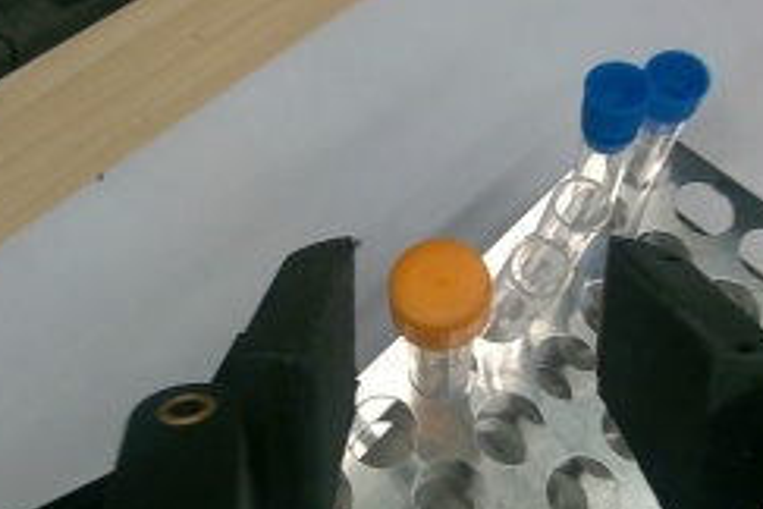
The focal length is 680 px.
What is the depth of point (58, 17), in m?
1.206
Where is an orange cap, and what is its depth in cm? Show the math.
Pixel: (438, 274)
Endpoints: (441, 240), (441, 347)
Apparent size = 347 - 240 = 107 px
Actual size ≈ 2.2 cm
Depth = focal length × actual size / apparent size = 680 × 2.2 / 107 = 14.0 cm
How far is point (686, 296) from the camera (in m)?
0.084
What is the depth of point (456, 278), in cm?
13.7
